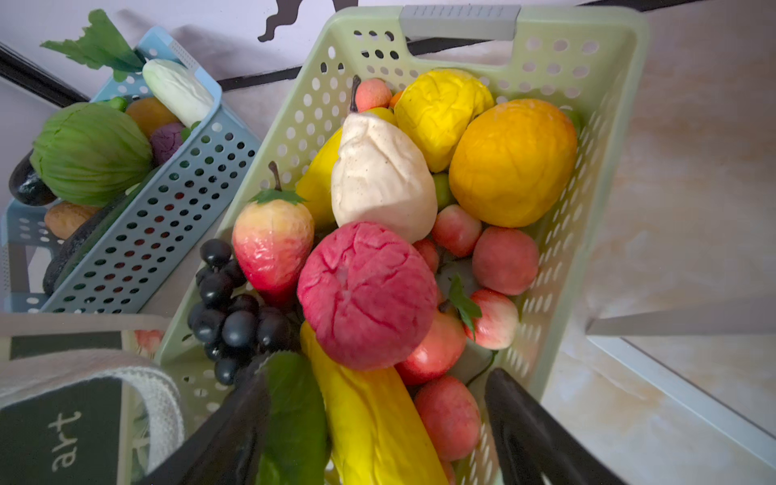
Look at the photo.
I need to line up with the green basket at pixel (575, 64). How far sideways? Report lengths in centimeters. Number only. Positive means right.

12.2

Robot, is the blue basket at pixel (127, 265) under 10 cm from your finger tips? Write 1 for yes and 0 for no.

0

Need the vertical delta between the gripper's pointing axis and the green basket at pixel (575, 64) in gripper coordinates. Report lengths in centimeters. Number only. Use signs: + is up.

9.8

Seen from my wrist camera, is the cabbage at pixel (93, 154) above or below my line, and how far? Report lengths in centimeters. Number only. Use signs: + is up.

3.1

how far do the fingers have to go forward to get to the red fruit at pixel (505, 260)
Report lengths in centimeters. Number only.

7.9

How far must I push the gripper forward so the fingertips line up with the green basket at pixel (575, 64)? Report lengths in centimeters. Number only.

12.7

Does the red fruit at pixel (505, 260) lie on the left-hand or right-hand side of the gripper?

right

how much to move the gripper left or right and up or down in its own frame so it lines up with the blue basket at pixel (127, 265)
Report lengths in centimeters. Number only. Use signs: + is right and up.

(-25.4, -6.8)

